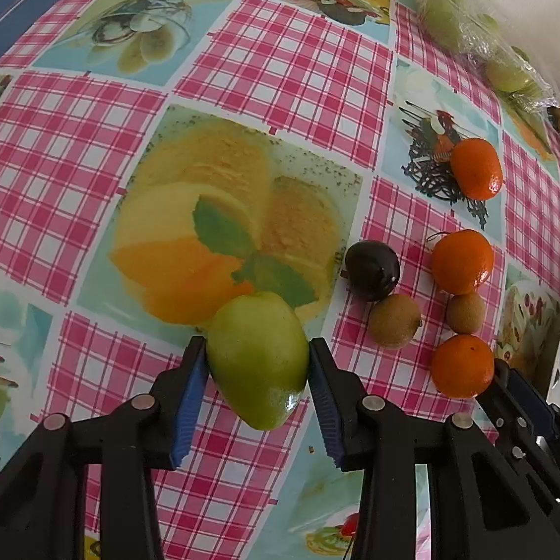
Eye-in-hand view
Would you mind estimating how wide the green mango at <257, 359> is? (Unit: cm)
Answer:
4
